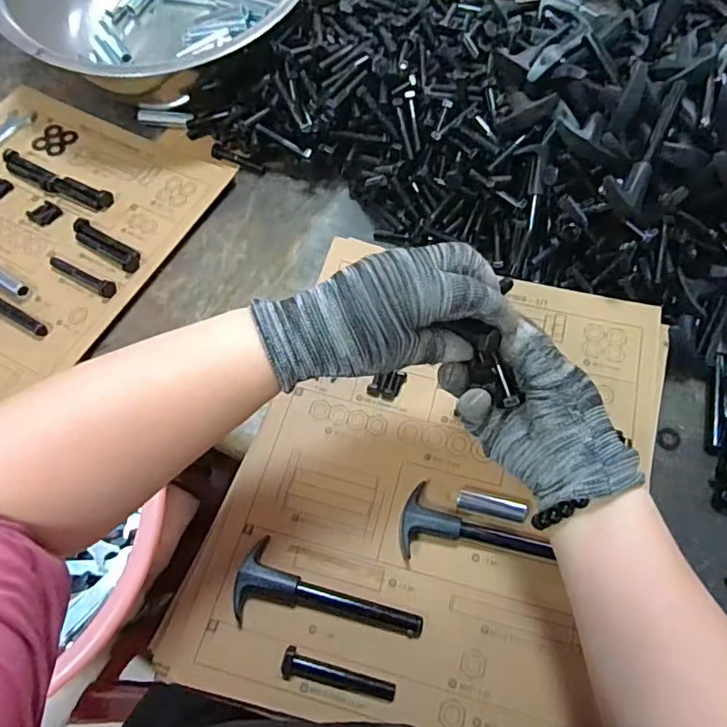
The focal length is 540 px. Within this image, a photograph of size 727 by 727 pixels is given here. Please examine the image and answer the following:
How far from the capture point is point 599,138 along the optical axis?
18.16 inches

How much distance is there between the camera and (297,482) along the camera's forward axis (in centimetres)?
41.2

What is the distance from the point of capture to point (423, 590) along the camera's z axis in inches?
14.76

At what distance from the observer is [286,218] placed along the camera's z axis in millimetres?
566

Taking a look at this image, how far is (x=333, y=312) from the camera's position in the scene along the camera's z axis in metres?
0.286

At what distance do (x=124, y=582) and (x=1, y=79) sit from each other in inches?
24.41

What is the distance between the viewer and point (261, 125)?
1.879 ft

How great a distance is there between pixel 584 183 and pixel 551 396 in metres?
0.266

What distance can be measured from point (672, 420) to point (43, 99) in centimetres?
75.3

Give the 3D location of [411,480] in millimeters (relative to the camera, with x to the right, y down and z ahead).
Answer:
(37, 92, 414)

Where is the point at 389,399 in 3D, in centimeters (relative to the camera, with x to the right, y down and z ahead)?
(2.1, 3.1, 44.5)

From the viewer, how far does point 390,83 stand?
553 mm

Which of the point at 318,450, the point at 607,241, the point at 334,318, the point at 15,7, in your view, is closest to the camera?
the point at 334,318

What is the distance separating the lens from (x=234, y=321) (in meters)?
0.293

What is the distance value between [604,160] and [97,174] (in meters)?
0.506

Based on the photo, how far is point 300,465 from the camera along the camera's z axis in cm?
41.8

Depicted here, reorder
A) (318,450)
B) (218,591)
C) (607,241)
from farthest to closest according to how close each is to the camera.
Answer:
(607,241) → (318,450) → (218,591)

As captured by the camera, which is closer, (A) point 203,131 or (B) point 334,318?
(B) point 334,318

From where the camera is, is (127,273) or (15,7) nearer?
(127,273)

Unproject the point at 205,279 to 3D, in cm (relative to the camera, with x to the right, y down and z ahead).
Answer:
(-15.3, -8.0, 53.5)

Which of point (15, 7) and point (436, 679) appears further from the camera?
point (15, 7)

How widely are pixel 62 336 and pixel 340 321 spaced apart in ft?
1.120

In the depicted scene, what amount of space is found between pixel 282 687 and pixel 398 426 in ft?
0.662
